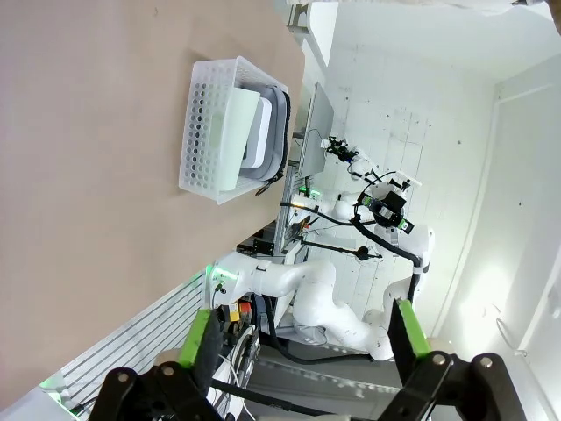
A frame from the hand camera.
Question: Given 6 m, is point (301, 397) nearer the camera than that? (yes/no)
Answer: yes

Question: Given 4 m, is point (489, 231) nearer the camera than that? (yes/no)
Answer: yes

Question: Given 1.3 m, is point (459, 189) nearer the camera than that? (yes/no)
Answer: no

